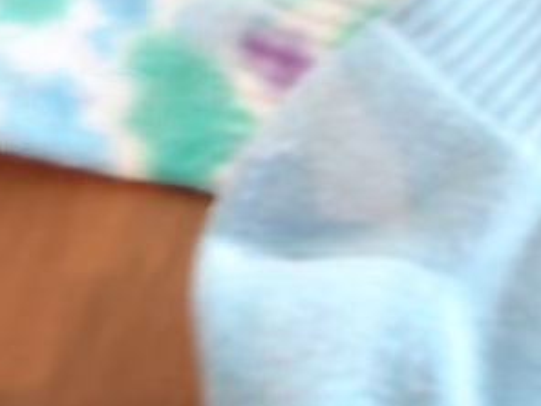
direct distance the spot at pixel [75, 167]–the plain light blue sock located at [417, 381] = 7cm
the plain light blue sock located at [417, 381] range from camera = 11cm
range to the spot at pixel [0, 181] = 16cm
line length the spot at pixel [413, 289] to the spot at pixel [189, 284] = 5cm
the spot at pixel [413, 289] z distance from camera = 11cm
